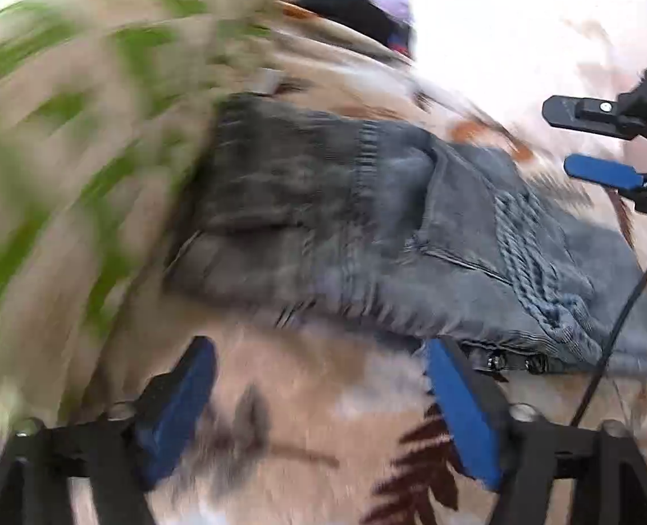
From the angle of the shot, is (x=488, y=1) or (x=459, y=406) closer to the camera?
(x=459, y=406)

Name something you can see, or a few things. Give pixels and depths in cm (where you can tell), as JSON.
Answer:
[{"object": "leaf-print blanket", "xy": [326, 472], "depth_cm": 14.4}, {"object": "blurry green-and-cream rolled quilt", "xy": [12, 198]}]

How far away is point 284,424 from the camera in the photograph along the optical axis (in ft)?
0.505

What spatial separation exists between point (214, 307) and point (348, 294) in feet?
0.236

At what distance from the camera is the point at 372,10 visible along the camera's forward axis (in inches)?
17.94

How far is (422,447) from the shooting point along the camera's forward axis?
0.158 meters

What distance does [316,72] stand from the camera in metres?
0.416

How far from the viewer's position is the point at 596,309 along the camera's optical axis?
235mm

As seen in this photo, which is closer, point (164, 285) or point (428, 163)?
point (164, 285)

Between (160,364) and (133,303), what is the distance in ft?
0.129

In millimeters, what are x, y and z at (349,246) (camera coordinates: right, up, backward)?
(15, 9, -199)

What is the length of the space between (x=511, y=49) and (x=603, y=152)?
0.220m

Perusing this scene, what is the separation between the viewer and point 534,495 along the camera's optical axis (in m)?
0.043

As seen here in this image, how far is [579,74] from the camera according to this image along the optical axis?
387mm

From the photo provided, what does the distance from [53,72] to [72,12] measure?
3.0 centimetres

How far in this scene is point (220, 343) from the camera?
6.67 inches

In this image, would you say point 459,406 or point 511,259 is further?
point 511,259

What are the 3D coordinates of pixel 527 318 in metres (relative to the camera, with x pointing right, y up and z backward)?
(0.133, -0.038, -0.200)
